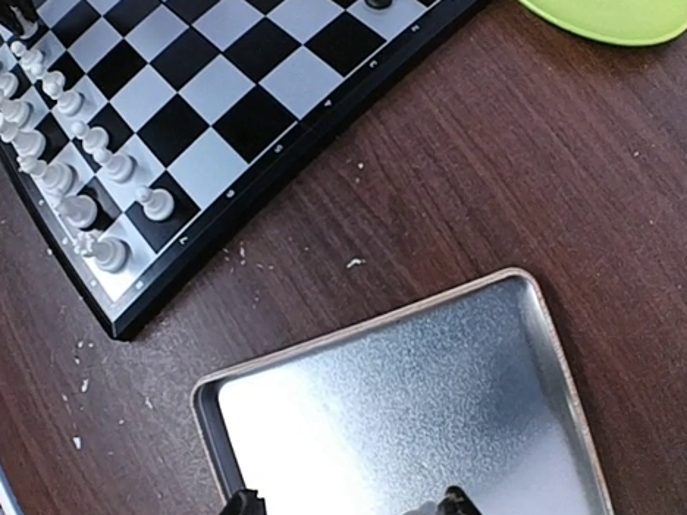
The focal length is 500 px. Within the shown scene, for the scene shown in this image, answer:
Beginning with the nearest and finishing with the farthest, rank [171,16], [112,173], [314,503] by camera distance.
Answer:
[314,503] → [112,173] → [171,16]

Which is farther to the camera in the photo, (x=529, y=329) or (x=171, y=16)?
(x=171, y=16)

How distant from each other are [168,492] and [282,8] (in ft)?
0.868

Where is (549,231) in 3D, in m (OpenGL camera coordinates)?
(0.100, 0.012, -0.229)

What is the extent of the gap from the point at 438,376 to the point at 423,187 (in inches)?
3.57

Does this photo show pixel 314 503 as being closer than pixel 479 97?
Yes

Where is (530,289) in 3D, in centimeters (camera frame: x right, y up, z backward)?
(8.5, -1.5, -21.6)

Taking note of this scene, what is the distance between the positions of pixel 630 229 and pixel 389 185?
126 millimetres

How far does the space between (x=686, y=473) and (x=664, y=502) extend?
0.019 m

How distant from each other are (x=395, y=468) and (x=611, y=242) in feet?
0.495

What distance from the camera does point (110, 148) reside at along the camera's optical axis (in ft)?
0.809

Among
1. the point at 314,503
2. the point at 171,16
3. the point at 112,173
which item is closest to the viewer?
the point at 314,503

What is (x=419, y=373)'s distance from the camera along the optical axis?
0.726 feet

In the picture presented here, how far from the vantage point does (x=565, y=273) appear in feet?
0.735

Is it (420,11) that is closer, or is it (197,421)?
(197,421)

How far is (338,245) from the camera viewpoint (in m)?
0.239

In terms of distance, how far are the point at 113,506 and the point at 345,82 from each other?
0.830ft

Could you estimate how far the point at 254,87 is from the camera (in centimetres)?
24.3

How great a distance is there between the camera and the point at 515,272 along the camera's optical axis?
21.5cm

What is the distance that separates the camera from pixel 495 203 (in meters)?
0.235

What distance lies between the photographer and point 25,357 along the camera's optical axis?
246mm

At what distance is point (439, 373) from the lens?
0.722 ft

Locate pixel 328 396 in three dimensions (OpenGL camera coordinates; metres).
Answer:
(-0.007, -0.064, -0.224)
